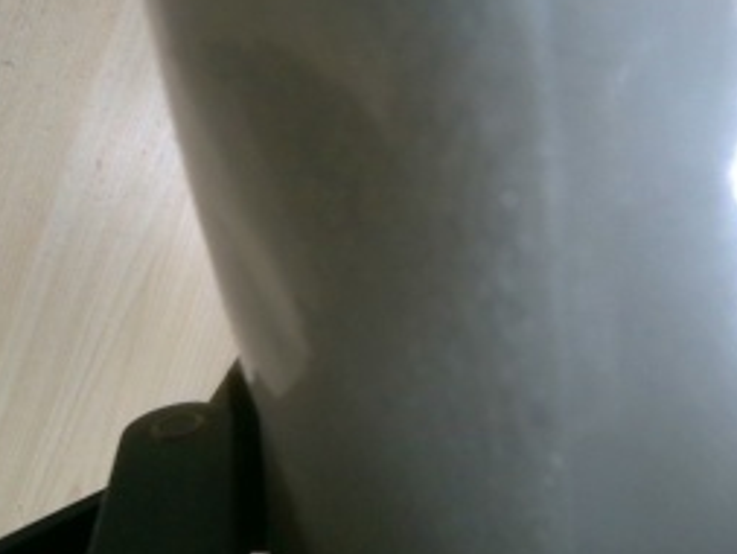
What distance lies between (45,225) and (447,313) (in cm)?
20.6

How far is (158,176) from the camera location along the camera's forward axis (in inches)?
10.86

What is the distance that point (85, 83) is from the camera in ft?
0.728

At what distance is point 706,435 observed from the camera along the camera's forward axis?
0.060 metres

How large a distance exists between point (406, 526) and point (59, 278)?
214mm

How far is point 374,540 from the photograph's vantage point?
0.215 feet

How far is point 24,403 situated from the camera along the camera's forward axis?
0.246 meters

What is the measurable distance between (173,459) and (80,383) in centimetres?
22.2

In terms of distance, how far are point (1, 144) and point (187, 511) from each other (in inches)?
6.90

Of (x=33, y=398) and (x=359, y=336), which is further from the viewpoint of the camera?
(x=33, y=398)

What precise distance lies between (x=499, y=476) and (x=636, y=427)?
0.014m

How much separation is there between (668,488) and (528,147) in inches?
1.44

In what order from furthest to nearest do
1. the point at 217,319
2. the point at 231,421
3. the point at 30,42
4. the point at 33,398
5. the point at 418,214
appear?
the point at 217,319, the point at 33,398, the point at 30,42, the point at 231,421, the point at 418,214

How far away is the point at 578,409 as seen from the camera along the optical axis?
59 millimetres

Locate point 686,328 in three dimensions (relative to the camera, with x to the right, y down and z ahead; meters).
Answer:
(0.031, 0.005, 0.059)

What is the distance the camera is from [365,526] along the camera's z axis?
0.066m

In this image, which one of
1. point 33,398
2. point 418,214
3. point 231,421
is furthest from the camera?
point 33,398

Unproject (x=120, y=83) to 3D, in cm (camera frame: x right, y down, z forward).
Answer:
(-8.8, -7.0, 23.7)

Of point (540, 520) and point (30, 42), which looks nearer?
point (540, 520)

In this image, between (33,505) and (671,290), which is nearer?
(671,290)

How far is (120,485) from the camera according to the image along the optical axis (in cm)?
6.9

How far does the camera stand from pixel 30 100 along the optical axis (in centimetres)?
20.4

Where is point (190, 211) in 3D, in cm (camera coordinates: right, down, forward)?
(-8.2, -3.1, 30.6)
